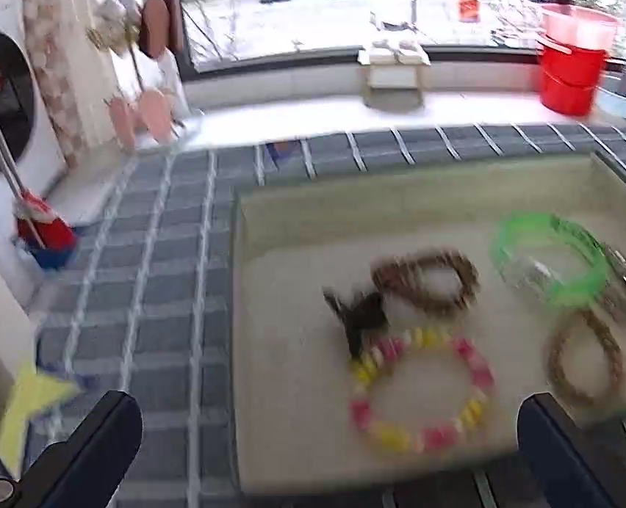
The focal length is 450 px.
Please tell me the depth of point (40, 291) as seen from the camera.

113 cm

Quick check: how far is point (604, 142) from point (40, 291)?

133 cm

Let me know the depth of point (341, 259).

29 cm

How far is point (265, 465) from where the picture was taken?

19 cm

